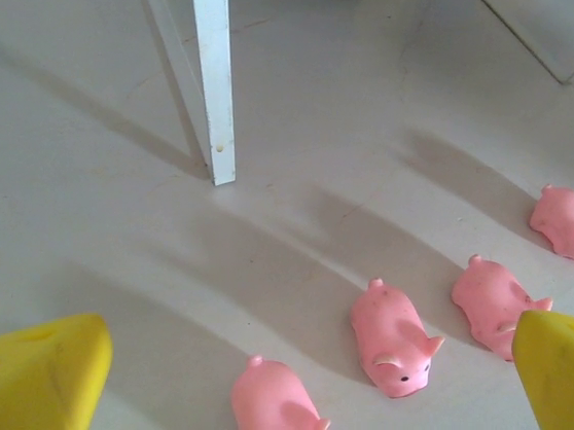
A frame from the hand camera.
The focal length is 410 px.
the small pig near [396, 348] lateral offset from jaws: 1.4 inches to the right
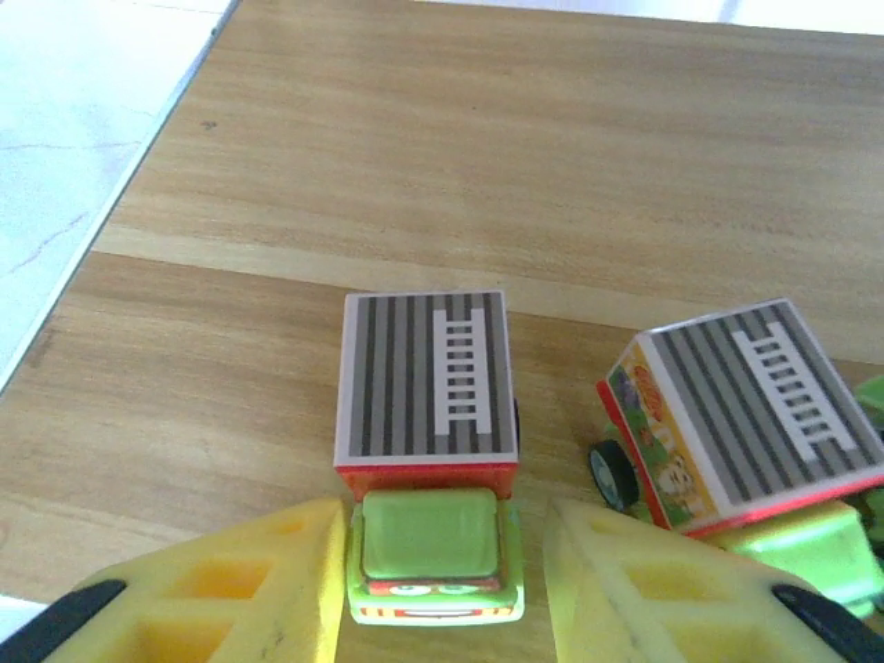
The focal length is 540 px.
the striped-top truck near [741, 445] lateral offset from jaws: 1.6 inches to the right
